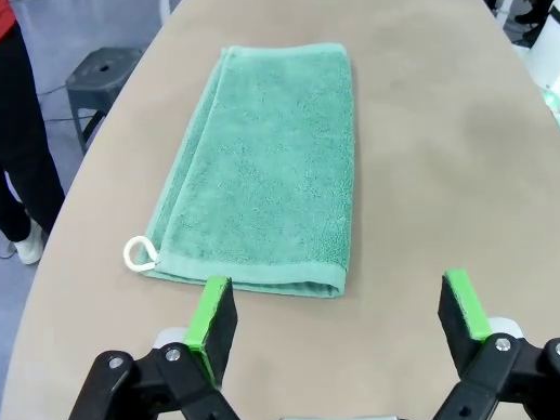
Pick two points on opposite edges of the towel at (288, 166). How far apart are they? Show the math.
Actual size ≈ 18.4 cm
Endpoints: (178, 152), (353, 175)
Apparent size = sqrt((353 - 178)^2 + (175 - 152)^2) = 177 px
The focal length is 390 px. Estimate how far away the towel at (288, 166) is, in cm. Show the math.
Depth = focal length * actual size / apparent size = 390 * 18.4 / 177 = 40.5 cm
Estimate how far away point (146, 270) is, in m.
0.303
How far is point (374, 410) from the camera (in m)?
0.254
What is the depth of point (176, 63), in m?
0.493
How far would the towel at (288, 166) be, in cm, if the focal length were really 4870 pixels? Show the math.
Depth = focal length * actual size / apparent size = 4870 * 18.4 / 177 = 506.3 cm
